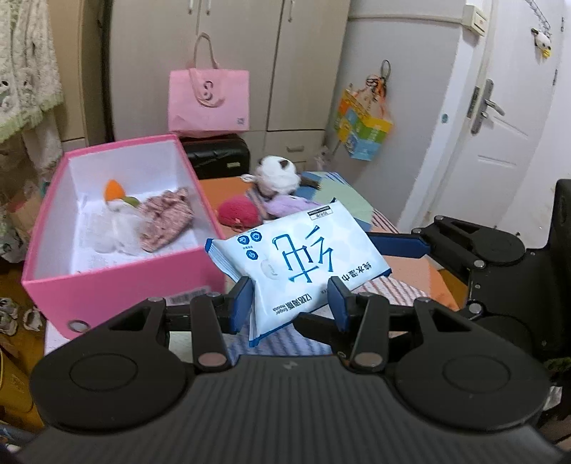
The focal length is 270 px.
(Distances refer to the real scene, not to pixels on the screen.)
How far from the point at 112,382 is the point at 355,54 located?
1370 millimetres

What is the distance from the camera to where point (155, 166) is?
42.6 cm

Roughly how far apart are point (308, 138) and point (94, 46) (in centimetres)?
121.7

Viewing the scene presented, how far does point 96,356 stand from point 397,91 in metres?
1.10

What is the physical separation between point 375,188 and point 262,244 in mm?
1012

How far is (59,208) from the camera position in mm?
269

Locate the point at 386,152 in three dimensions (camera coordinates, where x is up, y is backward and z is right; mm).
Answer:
(276, -1001, 396)

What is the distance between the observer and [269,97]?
1.13 m

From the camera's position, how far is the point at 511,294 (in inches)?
4.17

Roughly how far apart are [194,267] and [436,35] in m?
0.99

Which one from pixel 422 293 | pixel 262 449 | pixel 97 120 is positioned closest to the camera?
pixel 262 449

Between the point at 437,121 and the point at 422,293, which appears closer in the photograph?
the point at 422,293

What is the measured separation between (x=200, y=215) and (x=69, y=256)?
0.698 ft

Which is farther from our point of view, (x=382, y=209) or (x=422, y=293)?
(x=382, y=209)

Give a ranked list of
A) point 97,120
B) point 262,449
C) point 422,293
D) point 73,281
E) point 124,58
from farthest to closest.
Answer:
point 97,120 → point 124,58 → point 422,293 → point 73,281 → point 262,449

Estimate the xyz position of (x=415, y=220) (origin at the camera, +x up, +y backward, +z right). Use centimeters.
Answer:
(0.0, -101.6, 52.6)

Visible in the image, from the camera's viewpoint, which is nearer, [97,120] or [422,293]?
[422,293]

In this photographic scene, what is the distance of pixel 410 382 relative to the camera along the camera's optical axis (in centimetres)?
4.8

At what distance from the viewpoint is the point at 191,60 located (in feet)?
2.86

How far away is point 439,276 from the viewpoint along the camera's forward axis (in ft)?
1.31

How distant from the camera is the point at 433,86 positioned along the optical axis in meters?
0.73

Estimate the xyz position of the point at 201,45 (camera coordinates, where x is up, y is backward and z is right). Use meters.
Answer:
(0.694, -0.847, -0.343)

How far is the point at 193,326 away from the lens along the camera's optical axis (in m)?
0.08
